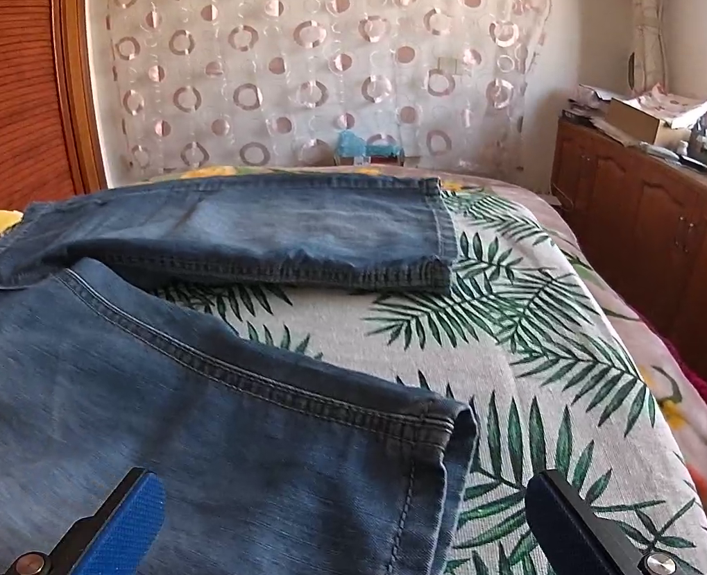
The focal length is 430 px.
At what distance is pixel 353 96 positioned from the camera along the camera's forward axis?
1.945 m

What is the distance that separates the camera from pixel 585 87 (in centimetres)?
173.6

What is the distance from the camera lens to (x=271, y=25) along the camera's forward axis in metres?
1.795

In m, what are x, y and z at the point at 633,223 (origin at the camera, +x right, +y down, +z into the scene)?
(1.042, -0.277, 1.399)

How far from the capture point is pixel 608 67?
1.773 meters

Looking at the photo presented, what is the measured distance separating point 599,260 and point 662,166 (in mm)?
531

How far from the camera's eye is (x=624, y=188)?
4.754 ft

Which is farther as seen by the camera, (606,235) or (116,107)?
(116,107)

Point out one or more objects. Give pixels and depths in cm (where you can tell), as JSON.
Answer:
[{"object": "leaf-print bedcover", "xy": [542, 349]}, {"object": "wooden cabinet", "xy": [695, 238], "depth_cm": 106.2}]

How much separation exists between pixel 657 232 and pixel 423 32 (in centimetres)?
132.2

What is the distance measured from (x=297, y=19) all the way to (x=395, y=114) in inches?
25.99

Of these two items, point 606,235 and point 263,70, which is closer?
point 606,235

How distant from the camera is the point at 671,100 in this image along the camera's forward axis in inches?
49.93

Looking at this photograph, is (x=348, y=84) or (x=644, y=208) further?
(x=348, y=84)

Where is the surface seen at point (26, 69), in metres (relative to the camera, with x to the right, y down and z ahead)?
(-0.920, -0.682, 0.894)

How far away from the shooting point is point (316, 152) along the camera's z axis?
2.053m

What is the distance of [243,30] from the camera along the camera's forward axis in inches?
70.95

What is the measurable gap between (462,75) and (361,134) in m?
0.564
